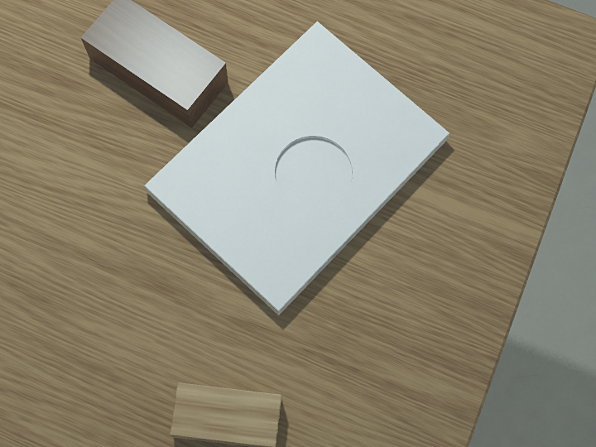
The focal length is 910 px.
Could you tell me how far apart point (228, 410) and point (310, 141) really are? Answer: Approximately 0.17 m
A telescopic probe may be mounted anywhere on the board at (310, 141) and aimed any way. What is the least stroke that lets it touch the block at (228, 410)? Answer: Approximately 0.05 m
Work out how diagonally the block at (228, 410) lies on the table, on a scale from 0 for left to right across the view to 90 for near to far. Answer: Approximately 7 degrees
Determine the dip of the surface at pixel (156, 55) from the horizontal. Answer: Approximately 0 degrees
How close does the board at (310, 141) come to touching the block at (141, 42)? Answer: Approximately 0.01 m
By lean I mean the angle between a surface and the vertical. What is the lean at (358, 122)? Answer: Approximately 90 degrees
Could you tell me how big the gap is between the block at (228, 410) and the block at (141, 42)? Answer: Approximately 0.16 m
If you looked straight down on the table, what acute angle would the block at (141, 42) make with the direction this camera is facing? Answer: Approximately 59 degrees
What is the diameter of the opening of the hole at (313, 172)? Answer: Approximately 0.05 m
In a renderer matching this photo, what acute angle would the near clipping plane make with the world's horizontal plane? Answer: Approximately 17 degrees
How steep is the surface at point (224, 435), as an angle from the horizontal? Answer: Approximately 0 degrees
